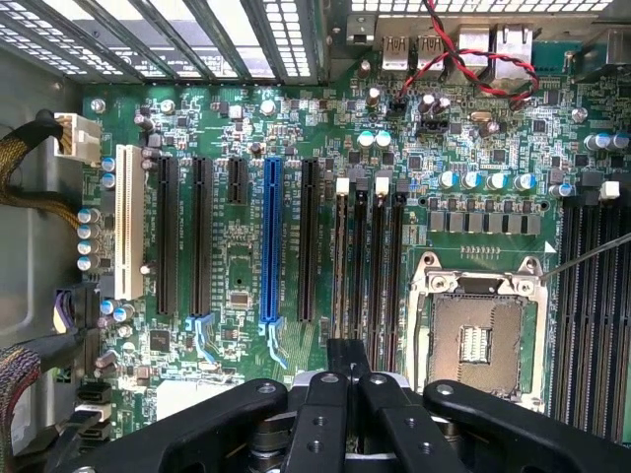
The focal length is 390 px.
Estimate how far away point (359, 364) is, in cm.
13.1
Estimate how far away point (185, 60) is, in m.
0.193
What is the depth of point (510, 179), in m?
0.213
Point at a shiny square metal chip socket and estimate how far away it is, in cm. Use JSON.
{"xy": [478, 335], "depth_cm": 21.7}
